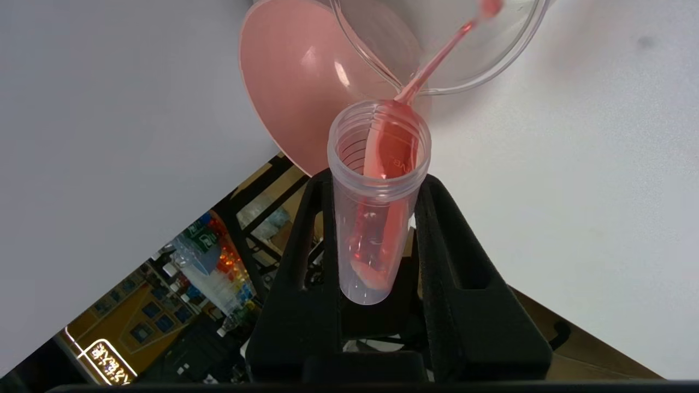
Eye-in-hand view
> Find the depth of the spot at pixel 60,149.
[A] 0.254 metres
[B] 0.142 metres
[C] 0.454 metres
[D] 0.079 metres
A
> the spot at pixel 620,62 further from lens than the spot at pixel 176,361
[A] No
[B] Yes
A
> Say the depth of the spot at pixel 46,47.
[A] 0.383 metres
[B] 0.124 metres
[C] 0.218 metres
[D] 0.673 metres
C
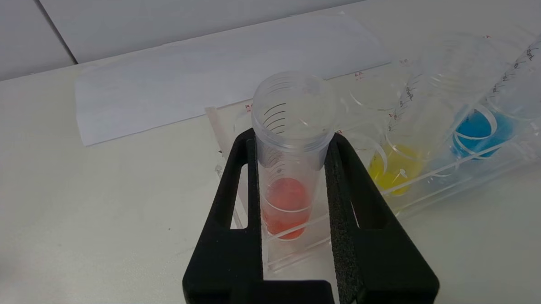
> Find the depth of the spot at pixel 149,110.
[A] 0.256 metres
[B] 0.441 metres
A
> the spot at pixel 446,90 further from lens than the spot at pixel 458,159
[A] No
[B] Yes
A
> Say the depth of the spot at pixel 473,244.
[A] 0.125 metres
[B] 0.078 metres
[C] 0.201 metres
C
